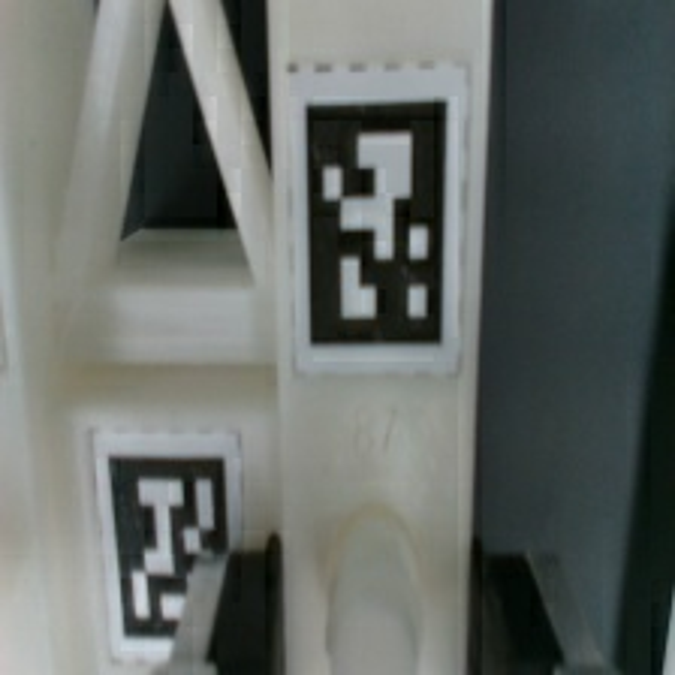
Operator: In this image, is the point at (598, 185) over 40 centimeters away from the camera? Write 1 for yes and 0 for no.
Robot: 0
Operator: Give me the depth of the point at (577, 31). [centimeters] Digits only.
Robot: 15.9
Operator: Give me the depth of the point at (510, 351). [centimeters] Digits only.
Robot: 17.7
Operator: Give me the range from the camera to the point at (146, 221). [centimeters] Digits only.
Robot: 17.4
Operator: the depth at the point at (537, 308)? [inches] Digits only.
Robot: 6.9
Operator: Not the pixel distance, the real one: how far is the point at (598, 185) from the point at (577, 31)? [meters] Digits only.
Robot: 0.031
